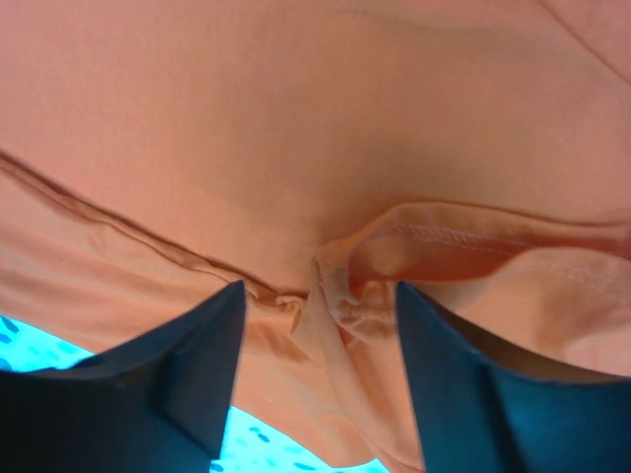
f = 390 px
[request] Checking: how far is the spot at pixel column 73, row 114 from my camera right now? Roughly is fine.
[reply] 0.16 metres
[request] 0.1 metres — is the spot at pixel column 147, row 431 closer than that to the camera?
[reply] yes
